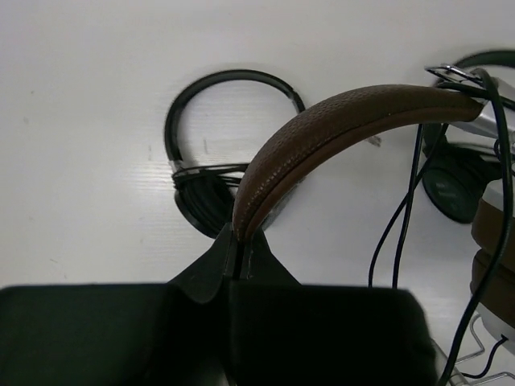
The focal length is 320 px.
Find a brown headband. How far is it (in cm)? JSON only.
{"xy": [344, 120], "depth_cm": 11.0}
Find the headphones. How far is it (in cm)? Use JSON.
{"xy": [459, 174], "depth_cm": 27.3}
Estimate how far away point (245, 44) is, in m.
0.33
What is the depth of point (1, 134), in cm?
36.9
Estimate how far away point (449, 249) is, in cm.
33.6
